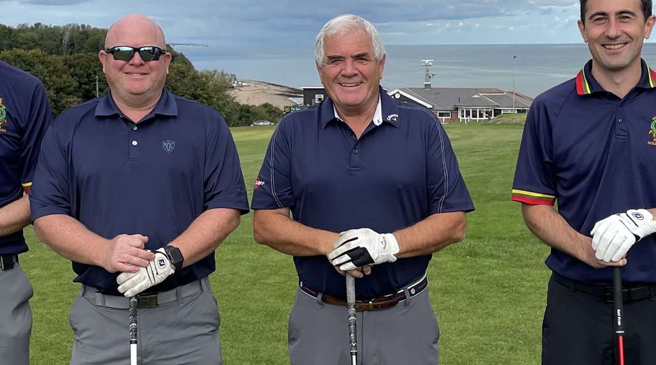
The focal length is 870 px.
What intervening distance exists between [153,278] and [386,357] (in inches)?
40.8

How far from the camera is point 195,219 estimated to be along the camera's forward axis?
12.4ft

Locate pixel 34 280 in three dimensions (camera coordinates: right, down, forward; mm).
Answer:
(-3342, 1114, 9896)

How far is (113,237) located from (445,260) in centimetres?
786

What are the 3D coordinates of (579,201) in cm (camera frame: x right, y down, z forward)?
(108, 8, 380)

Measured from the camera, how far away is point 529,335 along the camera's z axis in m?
7.44

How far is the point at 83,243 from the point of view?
3589 mm

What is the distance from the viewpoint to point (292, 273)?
10.2 meters

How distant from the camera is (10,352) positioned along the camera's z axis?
12.9 feet

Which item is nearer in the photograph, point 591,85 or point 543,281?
point 591,85

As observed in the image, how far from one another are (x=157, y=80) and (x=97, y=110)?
29 cm

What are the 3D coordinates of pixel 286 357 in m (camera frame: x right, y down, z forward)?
(-0.33, 1.37, 6.88)

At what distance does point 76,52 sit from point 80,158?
76.0m

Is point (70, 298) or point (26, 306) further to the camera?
point (70, 298)

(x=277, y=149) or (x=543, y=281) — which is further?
(x=543, y=281)

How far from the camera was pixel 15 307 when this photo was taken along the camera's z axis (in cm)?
398

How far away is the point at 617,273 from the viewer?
3601mm

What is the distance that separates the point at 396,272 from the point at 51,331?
490 centimetres

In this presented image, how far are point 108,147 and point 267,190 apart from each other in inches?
27.7

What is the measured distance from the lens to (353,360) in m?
3.68

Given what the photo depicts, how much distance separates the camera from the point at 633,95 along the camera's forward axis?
12.4 ft
